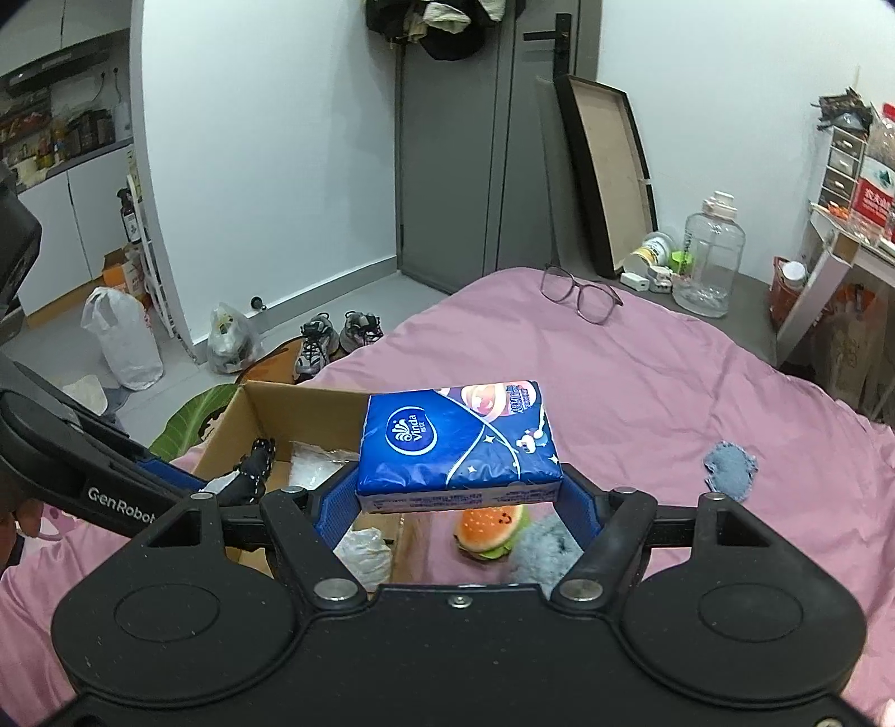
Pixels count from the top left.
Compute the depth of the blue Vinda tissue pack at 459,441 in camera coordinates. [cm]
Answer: 13.5
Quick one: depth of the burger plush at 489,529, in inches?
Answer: 11.5
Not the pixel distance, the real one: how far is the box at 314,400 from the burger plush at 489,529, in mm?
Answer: 168
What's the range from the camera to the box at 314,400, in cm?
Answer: 31.7
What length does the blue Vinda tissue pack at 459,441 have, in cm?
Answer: 6.3
